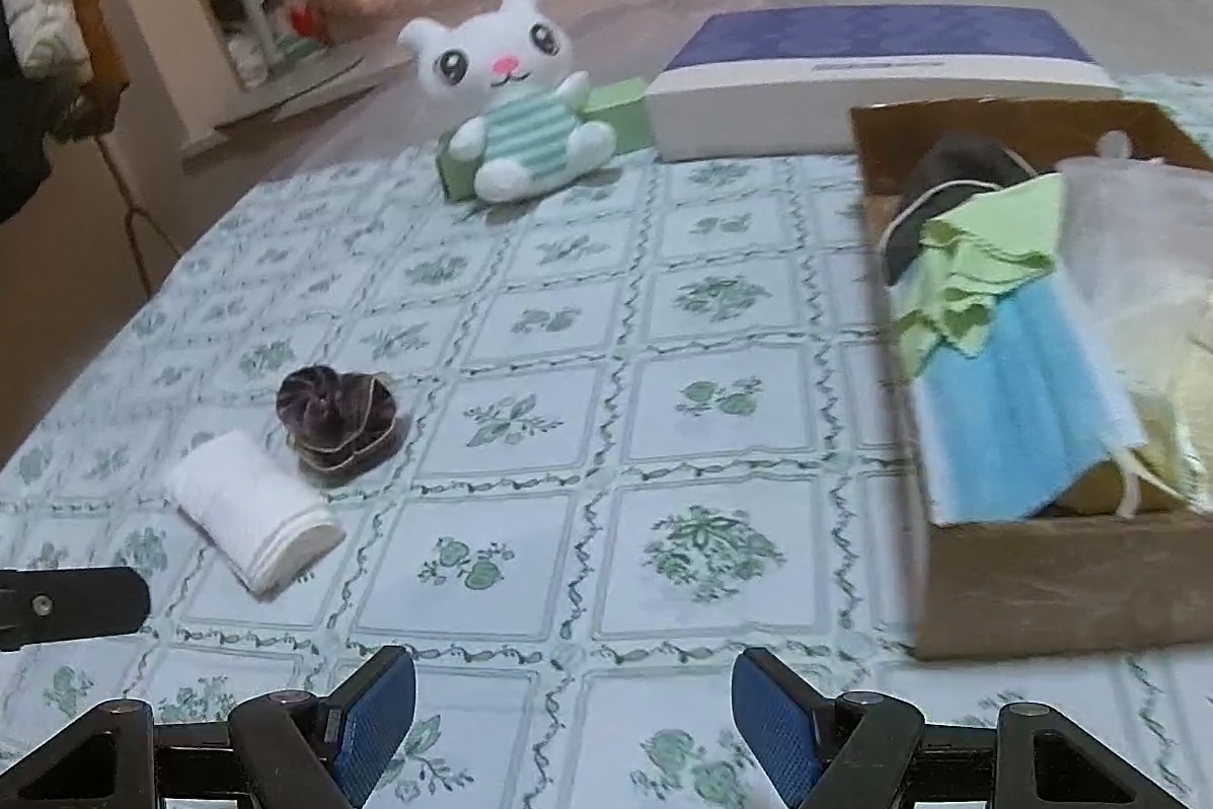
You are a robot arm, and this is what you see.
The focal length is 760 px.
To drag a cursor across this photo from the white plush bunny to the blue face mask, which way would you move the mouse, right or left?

Right

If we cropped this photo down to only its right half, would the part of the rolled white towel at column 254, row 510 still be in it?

No

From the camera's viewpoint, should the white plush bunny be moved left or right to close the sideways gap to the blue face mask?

Right

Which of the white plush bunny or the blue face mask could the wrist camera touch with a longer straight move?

The white plush bunny

